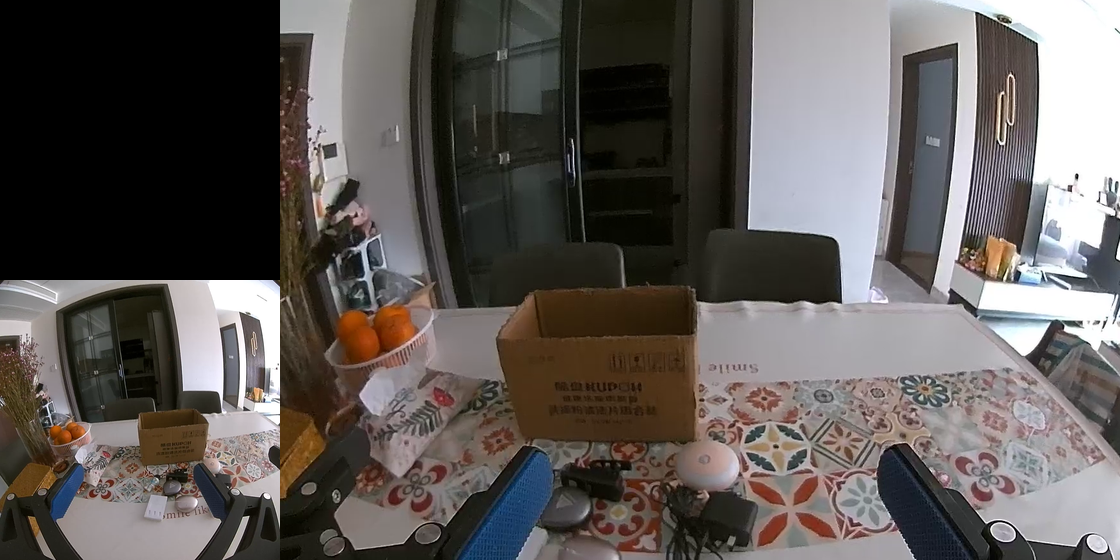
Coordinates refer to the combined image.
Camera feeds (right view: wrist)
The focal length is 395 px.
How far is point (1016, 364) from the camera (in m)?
0.64
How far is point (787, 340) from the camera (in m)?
0.72
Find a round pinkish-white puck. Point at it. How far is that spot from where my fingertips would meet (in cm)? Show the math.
Where the fingertips would meet: at (717, 444), depth ≈ 12.9 cm
Round pinkish-white puck: at (708, 463), depth ≈ 41.3 cm
Ahead = object depth − fingertip depth = 41.3 − 12.9 = 28.4 cm
Right of the fingertips ≈ -0.7 cm
Down from the fingertips ≈ 10.2 cm
Straight-line distance = √(ahead² + right² + down²) = √(28.4² + (-0.7)² + 10.2²) = 30.2 cm
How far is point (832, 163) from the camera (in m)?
1.49
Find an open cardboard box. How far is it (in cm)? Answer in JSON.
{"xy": [599, 387], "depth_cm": 43.2}
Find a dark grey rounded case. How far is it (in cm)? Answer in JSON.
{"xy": [565, 511], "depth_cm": 35.2}
